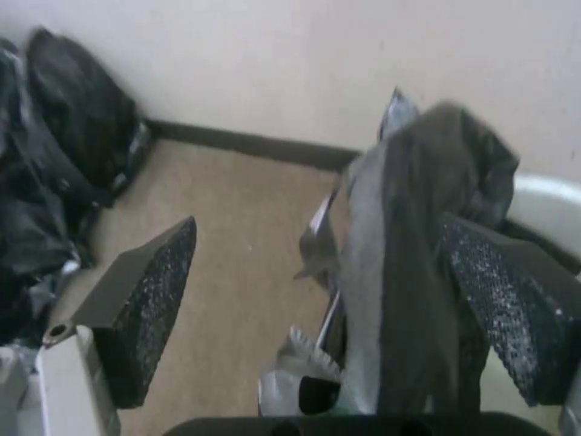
the spot at (561,54) range from camera: 32.8 cm.
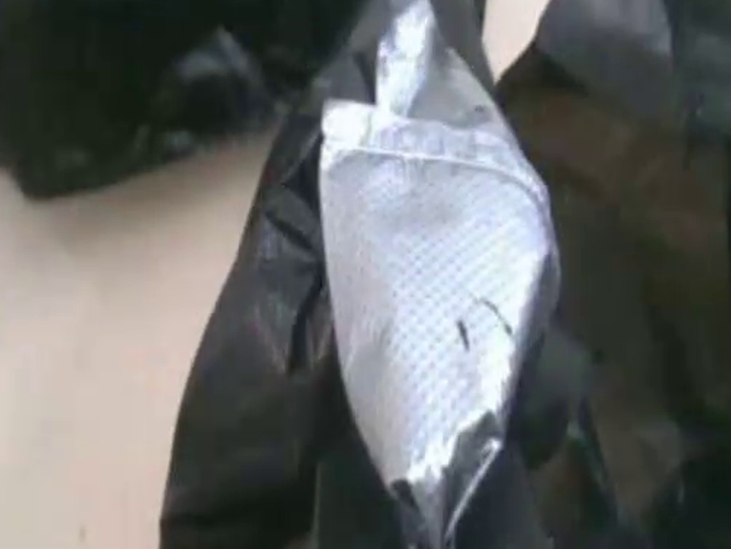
the spot at (98,152) range from camera: 34.3 cm.
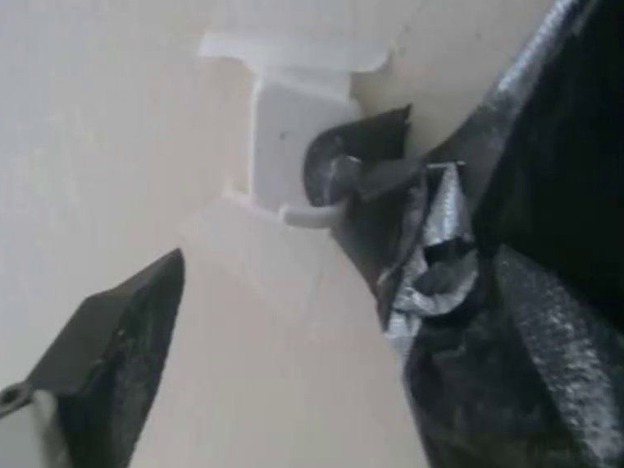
the white wall hook at (295,122) range from camera: 17.8 cm.
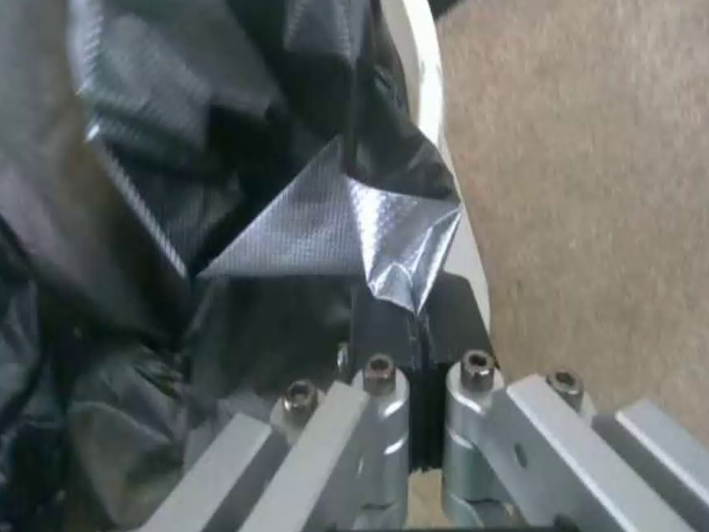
the spot at (605,248) range from camera: 36.3 cm.
